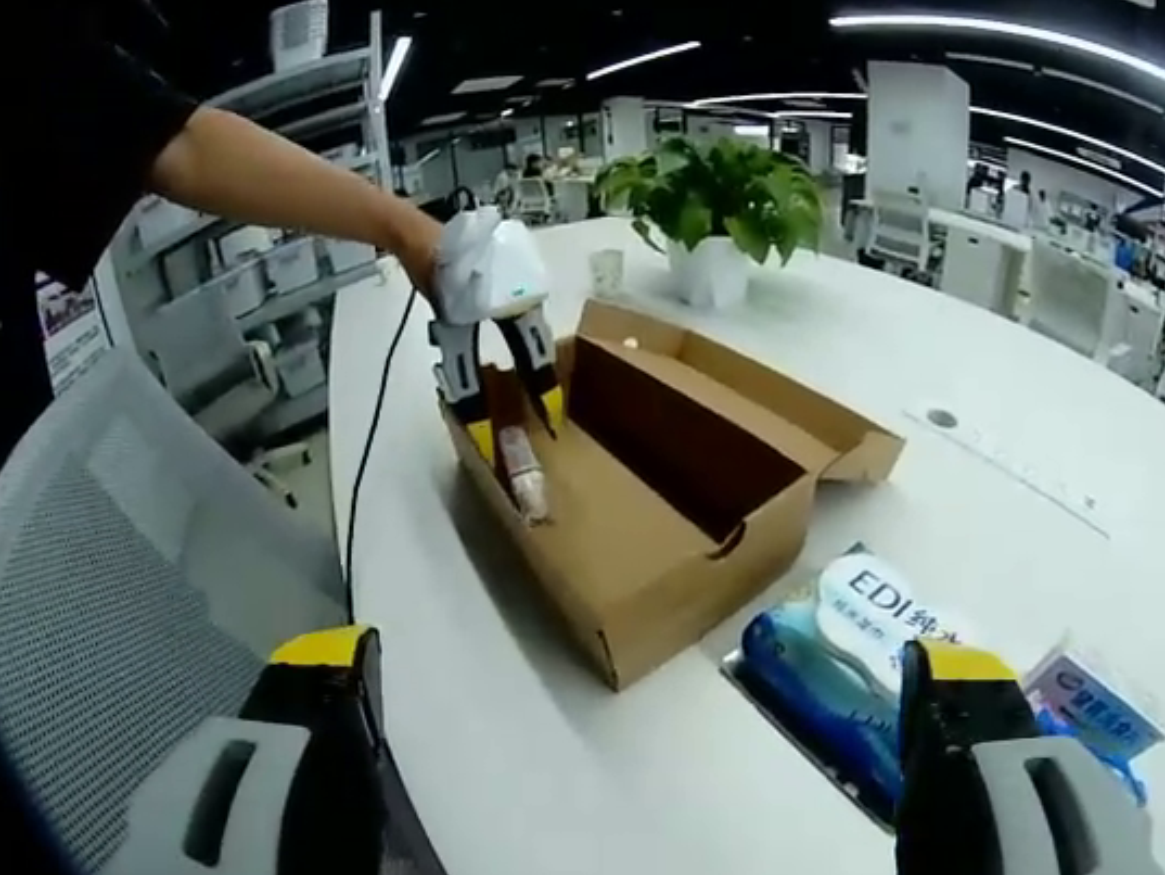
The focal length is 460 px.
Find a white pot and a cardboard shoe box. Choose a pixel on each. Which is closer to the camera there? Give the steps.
White pot: pixel (712, 272), depth ~ 72.7 cm
Cardboard shoe box: pixel (688, 457), depth ~ 35.7 cm
Comparison: 35.7 < 72.7
Answer: cardboard shoe box
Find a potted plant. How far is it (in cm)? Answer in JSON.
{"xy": [732, 205], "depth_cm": 63.7}
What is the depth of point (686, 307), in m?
0.77
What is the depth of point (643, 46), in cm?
410.8
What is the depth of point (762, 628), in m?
0.22
